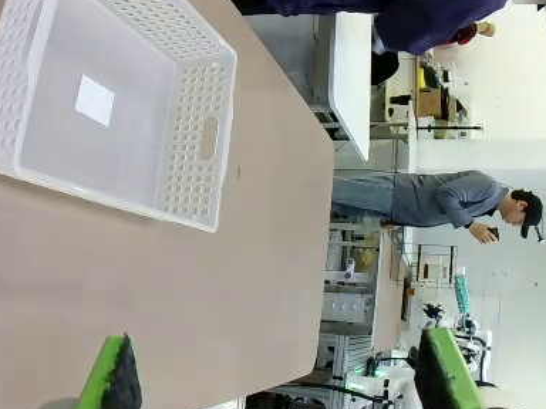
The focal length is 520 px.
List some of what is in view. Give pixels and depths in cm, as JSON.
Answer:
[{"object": "basket", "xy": [101, 70], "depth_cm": 46.5}]

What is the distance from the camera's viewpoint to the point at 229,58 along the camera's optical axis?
565 millimetres

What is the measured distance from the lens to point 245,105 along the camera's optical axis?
0.778 metres

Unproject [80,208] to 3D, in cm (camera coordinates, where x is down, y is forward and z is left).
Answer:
(0.4, 44.8, 17.5)

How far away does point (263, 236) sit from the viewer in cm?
86.1

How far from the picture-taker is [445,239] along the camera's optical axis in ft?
14.648

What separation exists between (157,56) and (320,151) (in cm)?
66.1

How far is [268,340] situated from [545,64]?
3.798 m

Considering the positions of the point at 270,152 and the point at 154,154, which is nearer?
the point at 154,154

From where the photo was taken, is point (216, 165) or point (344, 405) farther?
point (344, 405)

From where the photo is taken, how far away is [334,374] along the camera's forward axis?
2643 mm

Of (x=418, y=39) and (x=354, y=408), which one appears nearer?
(x=418, y=39)

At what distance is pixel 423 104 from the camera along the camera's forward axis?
3.979 m

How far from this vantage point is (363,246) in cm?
338.7

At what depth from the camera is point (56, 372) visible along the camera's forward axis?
41.6 cm

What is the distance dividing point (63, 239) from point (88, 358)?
122 mm

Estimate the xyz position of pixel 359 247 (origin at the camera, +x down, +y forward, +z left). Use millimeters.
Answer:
(291, 3396, -573)

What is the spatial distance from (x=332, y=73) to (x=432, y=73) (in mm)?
2908
